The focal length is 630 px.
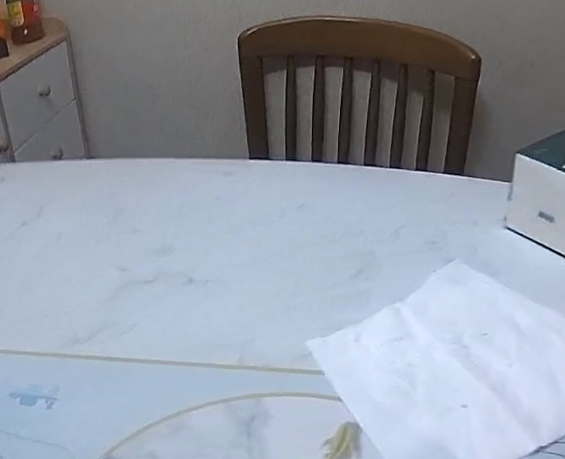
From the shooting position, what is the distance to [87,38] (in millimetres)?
1245

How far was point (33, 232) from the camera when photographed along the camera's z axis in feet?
1.81

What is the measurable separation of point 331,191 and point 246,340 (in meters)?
0.22

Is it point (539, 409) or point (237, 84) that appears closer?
point (539, 409)

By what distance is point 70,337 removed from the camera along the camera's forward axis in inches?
16.59

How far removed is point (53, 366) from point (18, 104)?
2.611ft

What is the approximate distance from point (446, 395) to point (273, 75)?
3.204 ft

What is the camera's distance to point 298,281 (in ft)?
1.54

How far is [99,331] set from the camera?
426mm

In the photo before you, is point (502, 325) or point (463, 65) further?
point (463, 65)

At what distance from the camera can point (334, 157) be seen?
131.0cm

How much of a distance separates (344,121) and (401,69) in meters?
0.17

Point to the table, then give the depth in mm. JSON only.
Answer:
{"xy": [144, 265], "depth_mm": 496}

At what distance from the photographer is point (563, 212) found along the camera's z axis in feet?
1.60

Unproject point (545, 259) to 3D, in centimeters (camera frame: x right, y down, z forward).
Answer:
(21.9, 1.8, 49.9)

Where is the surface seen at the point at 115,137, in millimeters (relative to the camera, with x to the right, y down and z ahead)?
(-362, -212, 1357)

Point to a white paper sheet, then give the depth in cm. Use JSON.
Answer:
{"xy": [465, 375], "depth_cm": 37.6}

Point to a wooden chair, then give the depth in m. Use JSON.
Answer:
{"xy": [356, 93], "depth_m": 1.237}

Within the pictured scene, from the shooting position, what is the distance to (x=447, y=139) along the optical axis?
46.76 inches

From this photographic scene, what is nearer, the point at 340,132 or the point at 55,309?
the point at 55,309
